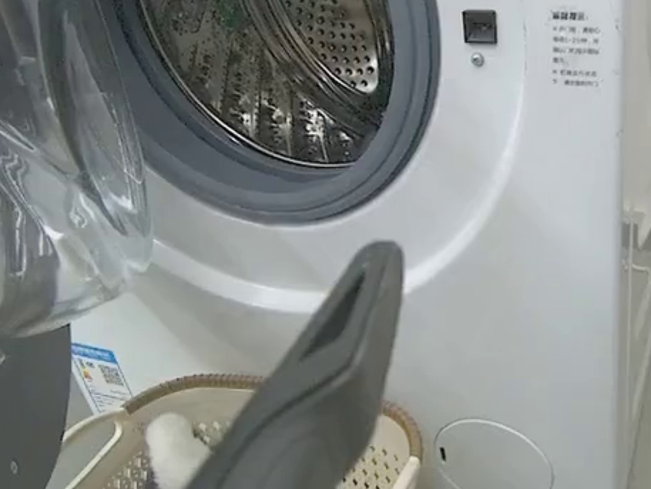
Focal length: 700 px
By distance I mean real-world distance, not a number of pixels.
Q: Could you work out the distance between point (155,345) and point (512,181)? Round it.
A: About 0.45 metres, straight-line.
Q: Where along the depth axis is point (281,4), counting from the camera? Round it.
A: 0.88 metres or so.
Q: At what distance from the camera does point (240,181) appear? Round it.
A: Close to 0.65 metres.
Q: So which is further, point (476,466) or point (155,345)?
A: Farther: point (155,345)
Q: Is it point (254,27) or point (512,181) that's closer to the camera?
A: That would be point (512,181).
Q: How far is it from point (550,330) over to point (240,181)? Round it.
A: About 0.30 metres.
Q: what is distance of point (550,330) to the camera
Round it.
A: I'd say 0.51 metres.
